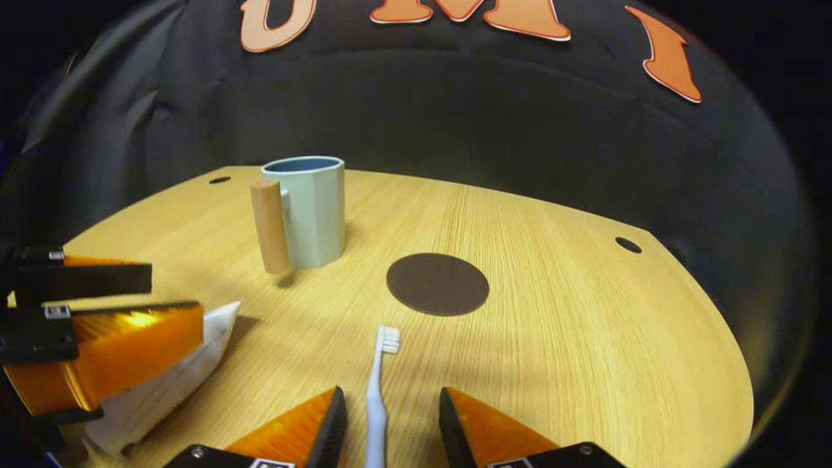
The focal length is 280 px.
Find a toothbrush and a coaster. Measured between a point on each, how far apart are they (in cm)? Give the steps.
Toothbrush: at (375, 444), depth ≈ 11.4 cm
Coaster: at (437, 284), depth ≈ 23.2 cm
Difference across the image ≈ 9.6 cm
Depth difference = 23.2 - 11.4 = 11.8 cm
Distance = sqrt(difference across the image^2 + depth difference^2) = sqrt(9.6^2 + 11.8^2) = 15.2 cm
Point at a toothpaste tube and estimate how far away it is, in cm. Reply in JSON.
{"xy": [159, 382], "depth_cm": 11.0}
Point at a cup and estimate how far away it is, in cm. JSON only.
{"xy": [310, 209], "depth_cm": 20.8}
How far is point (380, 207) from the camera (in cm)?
37.2
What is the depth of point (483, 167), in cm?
46.5
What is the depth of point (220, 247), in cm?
27.7
